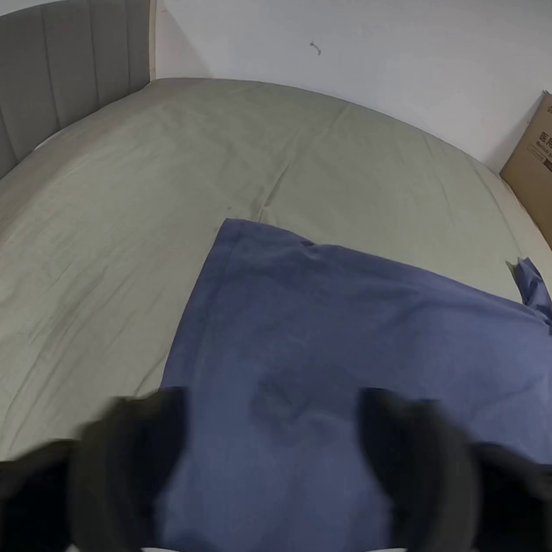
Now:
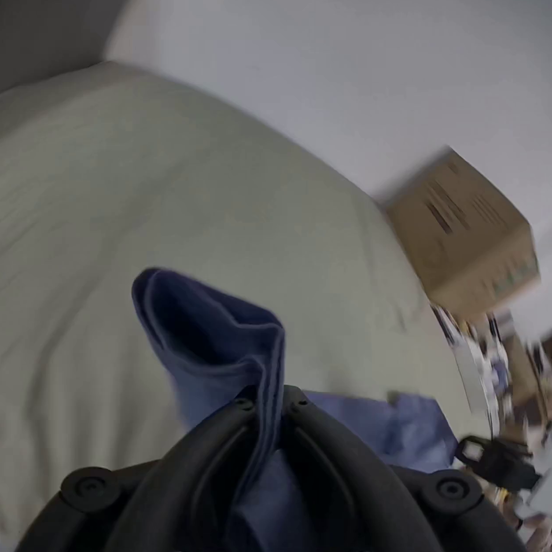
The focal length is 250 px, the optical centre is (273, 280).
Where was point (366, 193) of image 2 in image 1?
[479, 161]
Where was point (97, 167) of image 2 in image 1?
[175, 180]
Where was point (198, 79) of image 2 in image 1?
[264, 69]
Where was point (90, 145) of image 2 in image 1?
[159, 156]
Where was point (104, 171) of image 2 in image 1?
[184, 182]
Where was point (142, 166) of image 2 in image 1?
[234, 167]
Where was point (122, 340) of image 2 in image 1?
[257, 441]
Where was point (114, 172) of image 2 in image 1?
[199, 181]
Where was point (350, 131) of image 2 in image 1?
[446, 91]
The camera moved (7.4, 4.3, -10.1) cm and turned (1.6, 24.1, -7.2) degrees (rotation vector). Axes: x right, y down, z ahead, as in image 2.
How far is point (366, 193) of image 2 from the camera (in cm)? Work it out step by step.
In image 1: (479, 161)
Lens distortion: too large to triangulate
Depth by eye ~ 115.5 cm
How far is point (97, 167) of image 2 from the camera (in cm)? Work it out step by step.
In image 1: (175, 180)
Lens distortion: too large to triangulate
Depth by eye ~ 31.6 cm
